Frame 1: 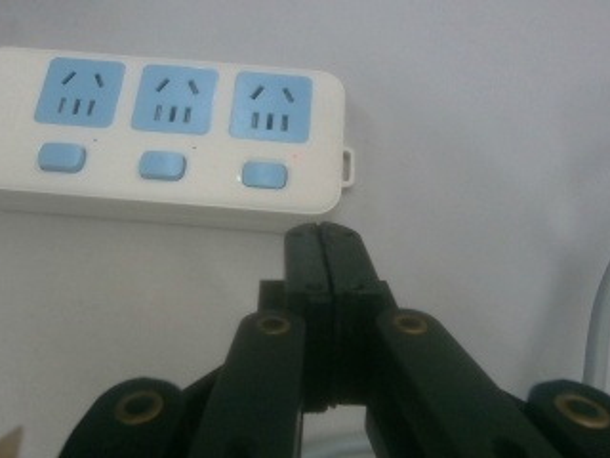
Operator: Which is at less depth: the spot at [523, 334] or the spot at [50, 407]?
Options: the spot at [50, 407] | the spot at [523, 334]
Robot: the spot at [50, 407]
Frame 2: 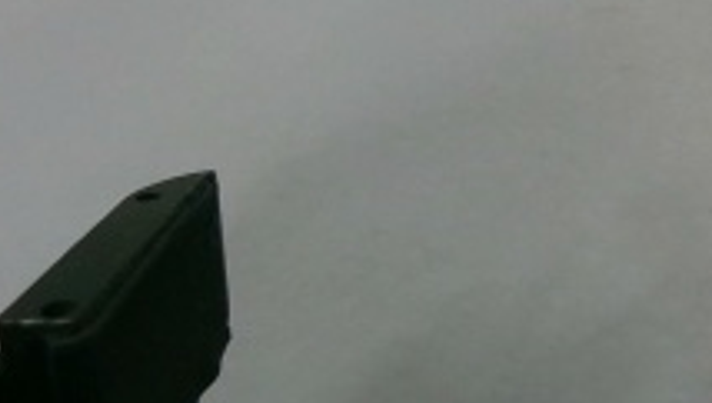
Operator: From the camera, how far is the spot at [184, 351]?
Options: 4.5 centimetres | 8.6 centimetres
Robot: 8.6 centimetres
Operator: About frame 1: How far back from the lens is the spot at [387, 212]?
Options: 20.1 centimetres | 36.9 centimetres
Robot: 20.1 centimetres
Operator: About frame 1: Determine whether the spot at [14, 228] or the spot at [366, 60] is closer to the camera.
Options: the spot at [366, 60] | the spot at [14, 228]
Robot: the spot at [14, 228]
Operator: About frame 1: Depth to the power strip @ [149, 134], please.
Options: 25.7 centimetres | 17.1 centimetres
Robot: 17.1 centimetres
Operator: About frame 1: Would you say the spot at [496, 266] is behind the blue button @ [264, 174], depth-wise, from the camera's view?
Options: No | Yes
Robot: Yes
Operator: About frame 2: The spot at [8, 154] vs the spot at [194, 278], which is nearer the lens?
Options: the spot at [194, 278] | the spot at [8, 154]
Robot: the spot at [194, 278]
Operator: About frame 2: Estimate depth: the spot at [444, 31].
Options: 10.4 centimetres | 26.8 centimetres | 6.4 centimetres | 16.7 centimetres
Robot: 16.7 centimetres
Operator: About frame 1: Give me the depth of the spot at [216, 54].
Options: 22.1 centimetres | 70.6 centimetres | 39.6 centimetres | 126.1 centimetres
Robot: 22.1 centimetres
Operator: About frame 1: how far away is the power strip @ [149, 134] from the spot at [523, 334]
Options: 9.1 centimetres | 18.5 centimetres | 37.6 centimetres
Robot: 18.5 centimetres
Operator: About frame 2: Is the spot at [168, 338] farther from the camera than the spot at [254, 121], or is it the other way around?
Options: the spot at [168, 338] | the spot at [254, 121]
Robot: the spot at [254, 121]
